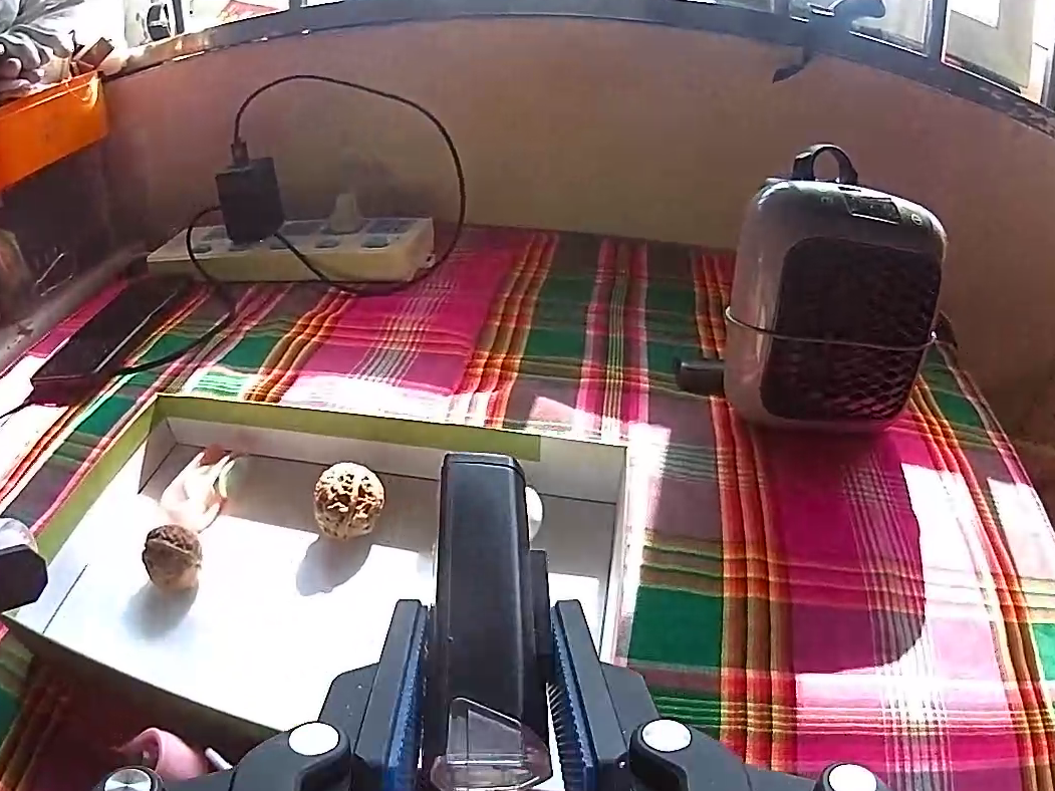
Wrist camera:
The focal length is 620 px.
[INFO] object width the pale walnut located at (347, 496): 1.2 inches
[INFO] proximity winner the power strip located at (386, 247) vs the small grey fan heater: the small grey fan heater
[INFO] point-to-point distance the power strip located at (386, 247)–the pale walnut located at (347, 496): 10.3 inches
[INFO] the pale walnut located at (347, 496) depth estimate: 9.9 inches
